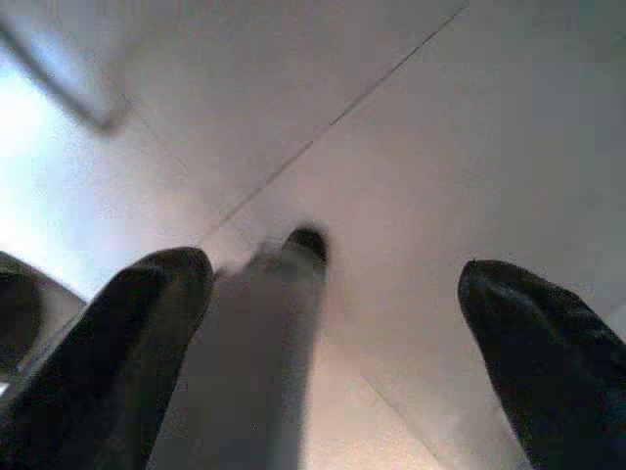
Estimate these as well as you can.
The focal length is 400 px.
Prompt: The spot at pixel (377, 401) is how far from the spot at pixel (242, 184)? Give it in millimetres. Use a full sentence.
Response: From the spot at pixel (242, 184) to the spot at pixel (377, 401) it is 397 mm.

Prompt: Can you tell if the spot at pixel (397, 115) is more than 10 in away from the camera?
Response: yes

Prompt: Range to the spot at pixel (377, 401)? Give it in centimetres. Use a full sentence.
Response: In this image, the depth of the spot at pixel (377, 401) is roughly 61.5 cm.

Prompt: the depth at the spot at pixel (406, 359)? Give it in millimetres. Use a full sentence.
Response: Along the camera's viewing axis, the spot at pixel (406, 359) is 620 mm out.

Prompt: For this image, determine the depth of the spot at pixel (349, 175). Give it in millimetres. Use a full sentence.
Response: The range from the camera to the spot at pixel (349, 175) is 593 mm.

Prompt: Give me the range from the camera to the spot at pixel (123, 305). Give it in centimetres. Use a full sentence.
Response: The range from the camera to the spot at pixel (123, 305) is 6.8 cm.

